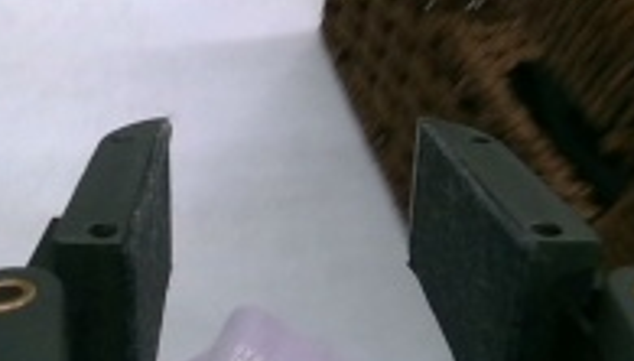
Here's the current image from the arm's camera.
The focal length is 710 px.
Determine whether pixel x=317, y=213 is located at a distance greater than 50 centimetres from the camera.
nope
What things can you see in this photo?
A brown woven basket, a pale purple object at the bottom edge, a white surface and two dark gripper fingers.
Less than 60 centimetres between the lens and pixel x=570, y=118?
yep
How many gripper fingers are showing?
Two fingers
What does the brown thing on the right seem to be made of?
It seems to be made of woven wicker or a similar fiber.
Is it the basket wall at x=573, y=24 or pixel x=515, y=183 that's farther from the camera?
the basket wall at x=573, y=24
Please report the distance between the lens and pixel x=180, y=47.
30.1 centimetres
